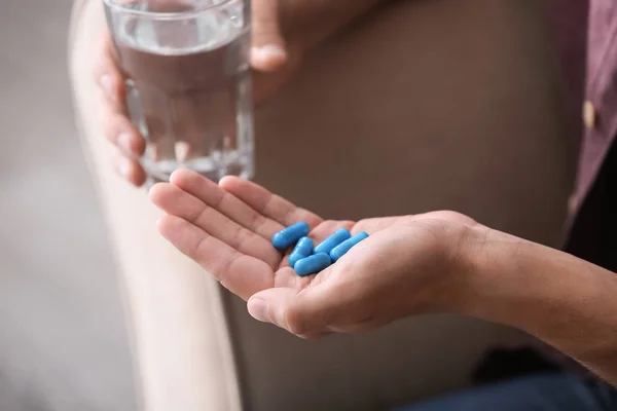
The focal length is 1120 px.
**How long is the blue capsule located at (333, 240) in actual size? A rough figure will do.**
It comes to about 0.02 m.

